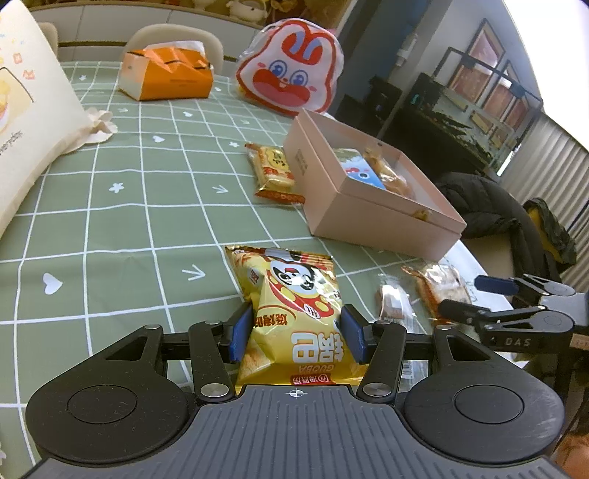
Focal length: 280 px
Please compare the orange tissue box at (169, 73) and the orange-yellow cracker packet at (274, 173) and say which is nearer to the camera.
the orange-yellow cracker packet
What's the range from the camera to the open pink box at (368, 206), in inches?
approx. 9.7 inches
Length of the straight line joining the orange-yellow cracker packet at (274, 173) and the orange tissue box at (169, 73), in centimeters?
approx. 26.5 centimeters
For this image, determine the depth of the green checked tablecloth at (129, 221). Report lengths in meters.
approx. 0.179 meters
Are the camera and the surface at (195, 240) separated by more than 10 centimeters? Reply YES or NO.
YES
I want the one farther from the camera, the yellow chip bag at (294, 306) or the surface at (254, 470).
the yellow chip bag at (294, 306)
